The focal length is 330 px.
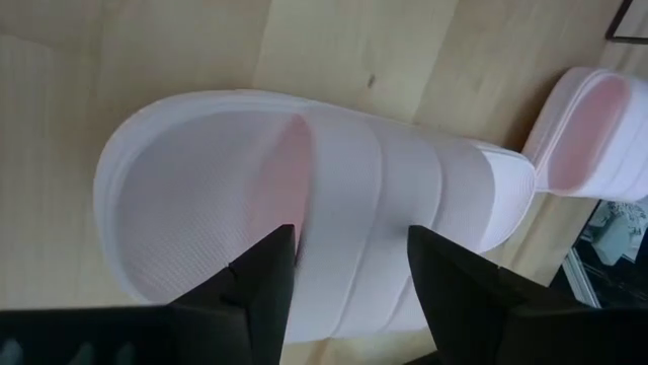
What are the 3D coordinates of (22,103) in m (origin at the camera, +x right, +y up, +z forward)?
(-0.080, 0.022, 0.086)

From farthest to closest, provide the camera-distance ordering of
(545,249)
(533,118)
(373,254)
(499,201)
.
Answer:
(545,249) → (533,118) → (499,201) → (373,254)

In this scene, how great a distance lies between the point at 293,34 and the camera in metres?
0.117

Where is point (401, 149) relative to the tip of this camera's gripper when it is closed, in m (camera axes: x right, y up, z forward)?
(0.017, 0.032, 0.008)

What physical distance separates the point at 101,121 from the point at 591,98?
0.286m

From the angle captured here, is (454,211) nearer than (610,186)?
Yes

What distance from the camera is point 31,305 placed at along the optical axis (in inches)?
4.27

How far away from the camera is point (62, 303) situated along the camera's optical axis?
0.372ft

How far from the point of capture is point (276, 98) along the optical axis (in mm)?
113

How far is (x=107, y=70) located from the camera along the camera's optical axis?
9.3 cm

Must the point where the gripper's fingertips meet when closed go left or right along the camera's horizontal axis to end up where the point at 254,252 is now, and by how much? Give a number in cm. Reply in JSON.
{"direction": "left", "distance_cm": 2.8}

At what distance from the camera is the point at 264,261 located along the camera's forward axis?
0.078m

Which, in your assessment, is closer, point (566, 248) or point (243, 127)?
point (243, 127)

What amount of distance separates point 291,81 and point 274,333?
8.8 centimetres

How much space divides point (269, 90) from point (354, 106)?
0.138 feet

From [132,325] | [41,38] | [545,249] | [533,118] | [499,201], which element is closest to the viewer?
[132,325]

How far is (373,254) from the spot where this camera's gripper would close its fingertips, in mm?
10

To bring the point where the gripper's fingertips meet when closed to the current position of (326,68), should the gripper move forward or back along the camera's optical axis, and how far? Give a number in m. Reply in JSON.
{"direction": "forward", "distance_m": 0.021}

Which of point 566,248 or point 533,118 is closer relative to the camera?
point 533,118

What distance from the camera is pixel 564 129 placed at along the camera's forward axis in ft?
0.741

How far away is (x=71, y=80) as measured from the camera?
0.089m

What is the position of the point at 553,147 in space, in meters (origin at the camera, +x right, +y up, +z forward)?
(0.149, 0.025, 0.213)

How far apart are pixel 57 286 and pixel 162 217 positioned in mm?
48

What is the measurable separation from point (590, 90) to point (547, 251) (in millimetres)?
246

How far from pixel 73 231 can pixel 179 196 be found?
38 millimetres

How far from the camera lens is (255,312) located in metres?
0.063

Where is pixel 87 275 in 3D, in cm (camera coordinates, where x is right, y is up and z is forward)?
(-8.4, -3.2, 11.4)
